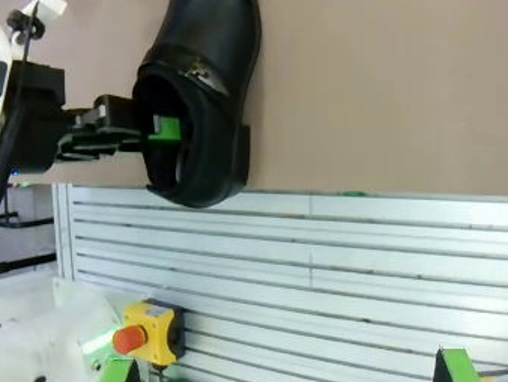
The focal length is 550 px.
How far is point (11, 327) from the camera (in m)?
0.739
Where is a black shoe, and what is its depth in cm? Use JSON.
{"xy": [200, 60], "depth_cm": 45.9}
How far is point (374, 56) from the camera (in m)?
0.446
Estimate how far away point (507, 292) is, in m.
0.541
